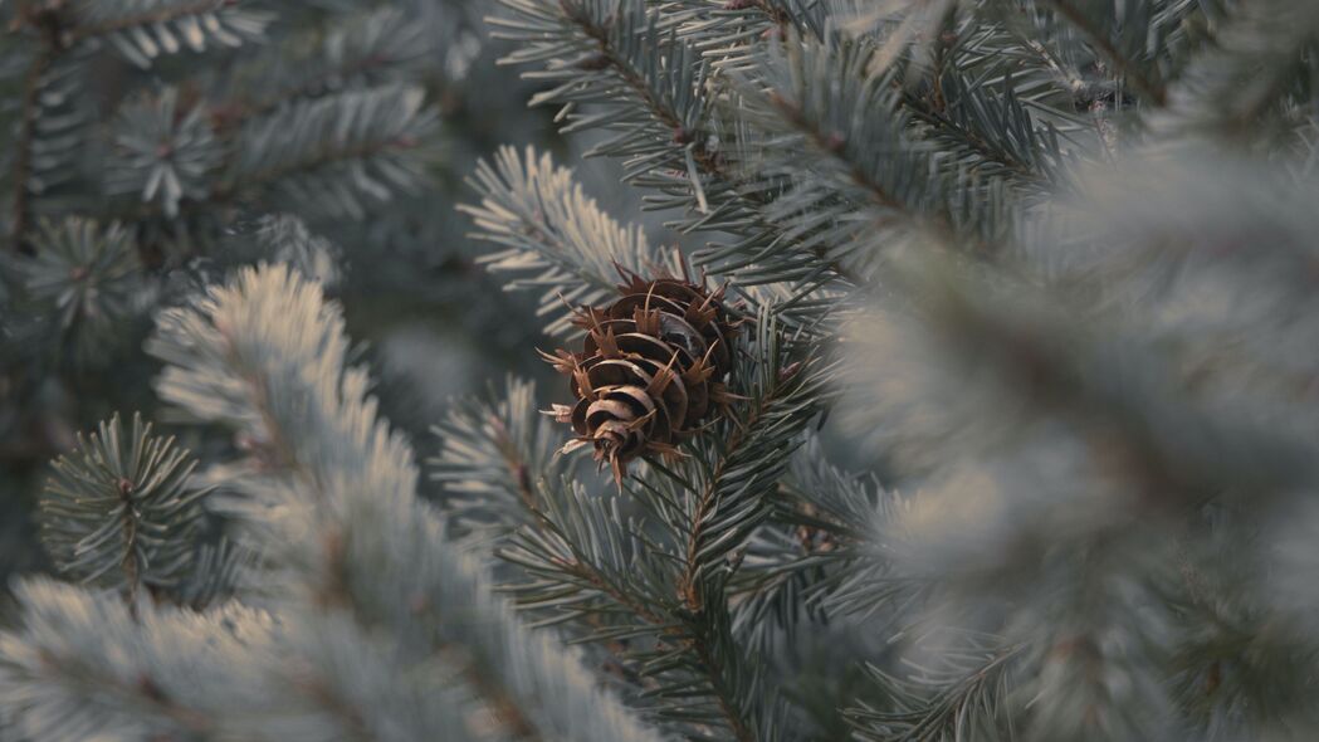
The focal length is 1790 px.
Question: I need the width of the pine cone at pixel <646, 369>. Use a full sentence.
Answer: The width across the pine cone at pixel <646, 369> works out to 3.9 cm.

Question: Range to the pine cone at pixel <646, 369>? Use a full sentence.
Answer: The z-distance from the camera to the pine cone at pixel <646, 369> is 42.2 cm.

